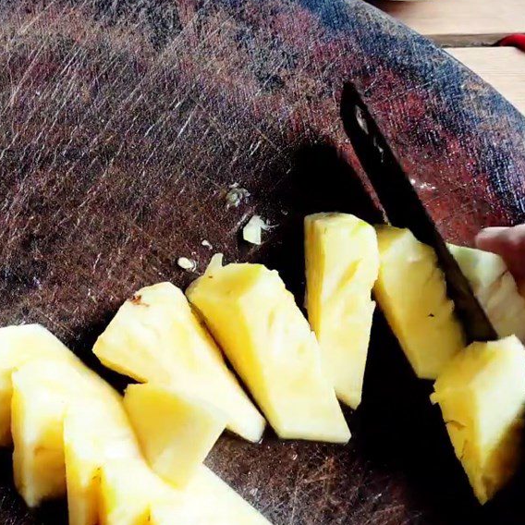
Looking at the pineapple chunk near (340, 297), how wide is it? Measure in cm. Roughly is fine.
The pineapple chunk near (340, 297): about 2 centimeters.
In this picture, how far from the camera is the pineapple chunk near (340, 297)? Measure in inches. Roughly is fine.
About 15 inches.
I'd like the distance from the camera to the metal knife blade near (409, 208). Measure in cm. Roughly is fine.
About 39 centimeters from the camera.
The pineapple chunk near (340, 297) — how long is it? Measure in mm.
I make the pineapple chunk near (340, 297) about 54 millimeters.
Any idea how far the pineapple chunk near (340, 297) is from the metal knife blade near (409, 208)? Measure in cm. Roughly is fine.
roughly 3 centimeters
